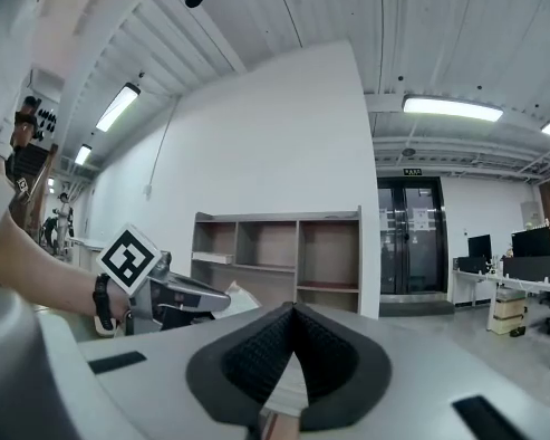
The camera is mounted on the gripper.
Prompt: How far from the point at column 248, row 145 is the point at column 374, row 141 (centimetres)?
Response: 203.6

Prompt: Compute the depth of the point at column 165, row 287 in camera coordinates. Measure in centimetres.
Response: 20.3

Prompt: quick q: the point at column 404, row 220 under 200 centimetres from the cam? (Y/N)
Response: N

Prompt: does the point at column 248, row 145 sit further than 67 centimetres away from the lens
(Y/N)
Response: Y

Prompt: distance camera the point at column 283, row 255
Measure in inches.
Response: 33.4

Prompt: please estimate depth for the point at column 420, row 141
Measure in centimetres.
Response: 183.0

